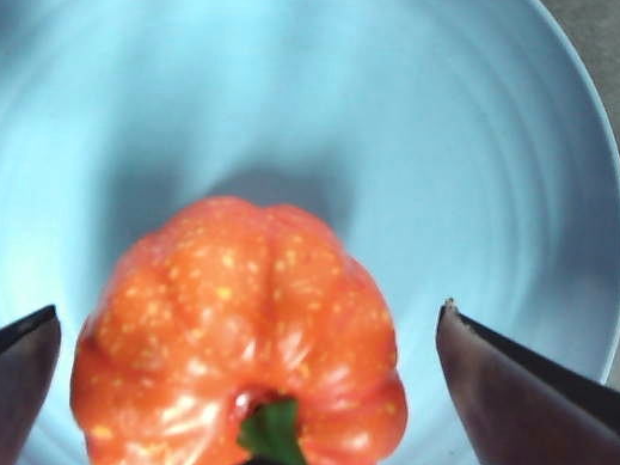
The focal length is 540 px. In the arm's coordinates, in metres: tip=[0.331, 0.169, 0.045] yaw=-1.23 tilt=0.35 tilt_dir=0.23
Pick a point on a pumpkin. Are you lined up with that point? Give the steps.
Pumpkin: at (241, 338)
Spot straight below the gripper: (250, 320)
Offset right in the picture ~ -0.003 m
Offset up in the picture ~ 0.001 m
Picture right, in the arm's axes = (cos(yaw), sin(yaw)) = (cos(-1.23), sin(-1.23)) = (0.334, -0.942)
Picture up, in the arm's axes = (-sin(yaw), cos(yaw)) = (0.942, 0.334)
Move = offset right * picture right + offset up * picture up = -0.003 * (0.334, -0.942) + 0.001 * (0.942, 0.334) = (0.000, 0.003) m
New position = tip + move = (0.331, 0.169) + (0.000, 0.003) = (0.331, 0.172) m
Length of the move = sqrt(0.000**2 + 0.003**2) = 0.003 m
Lined up (within 0.02 m)? 0.003 < 0.02, so yes
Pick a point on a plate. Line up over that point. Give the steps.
Plate: at (241, 74)
Spot straight below the gripper: (250, 320)
Offset right in the picture ~ -0.001 m
Offset up in the picture ~ 0.068 m
Picture right, in the arm's axes = (cos(yaw), sin(yaw)) = (cos(-1.23), sin(-1.23)) = (0.334, -0.942)
Picture up, in the arm's axes = (-sin(yaw), cos(yaw)) = (0.942, 0.334)
Move = offset right * picture right + offset up * picture up = -0.001 * (0.334, -0.942) + 0.068 * (0.942, 0.334) = (0.064, 0.024) m
New position = tip + move = (0.331, 0.169) + (0.064, 0.024) = (0.395, 0.193) m
Length of the move = sqrt(0.064**2 + 0.024**2) = 0.068 m
Lined up before the move (within 0.02 m)? 0.068 >= 0.02, so no
